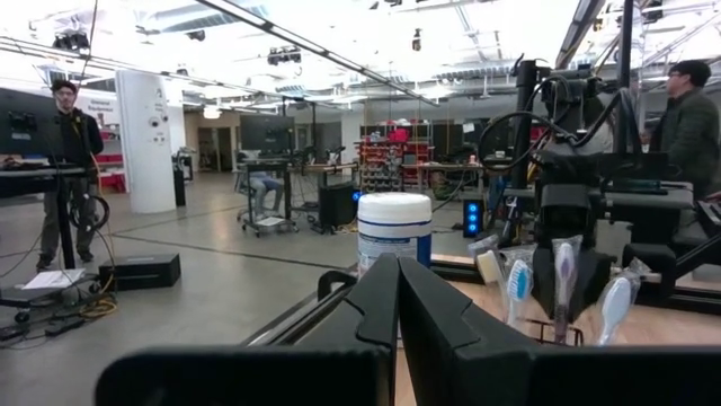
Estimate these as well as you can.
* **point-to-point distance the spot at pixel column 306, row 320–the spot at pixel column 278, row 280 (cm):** 220
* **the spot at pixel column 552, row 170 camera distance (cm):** 44
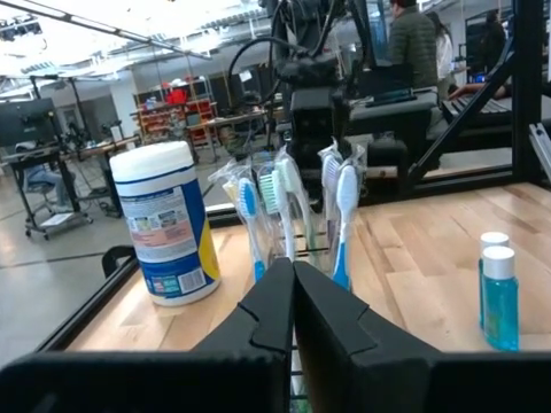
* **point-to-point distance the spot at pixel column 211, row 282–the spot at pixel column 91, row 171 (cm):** 385
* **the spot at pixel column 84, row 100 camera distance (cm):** 449
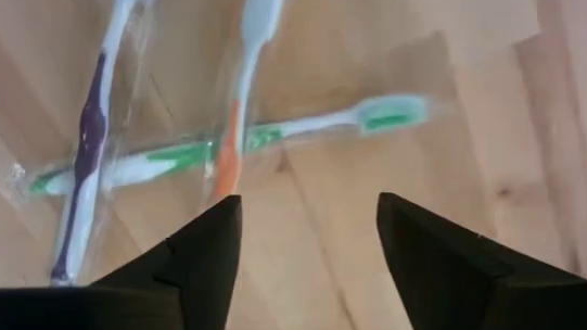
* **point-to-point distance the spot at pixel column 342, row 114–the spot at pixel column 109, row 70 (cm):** 10
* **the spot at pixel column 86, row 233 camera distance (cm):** 17
